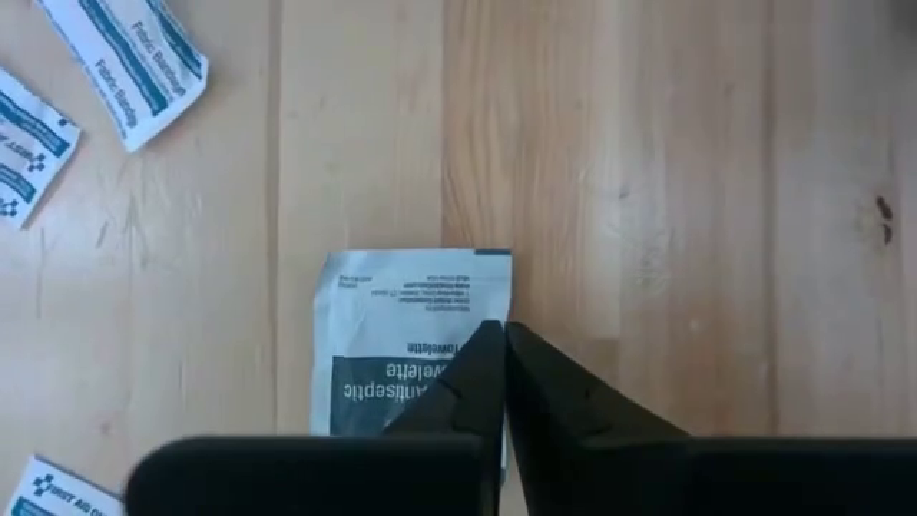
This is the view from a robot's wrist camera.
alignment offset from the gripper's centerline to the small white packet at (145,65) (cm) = left: 9.6, then up: 6.1
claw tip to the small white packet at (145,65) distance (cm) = 12.1
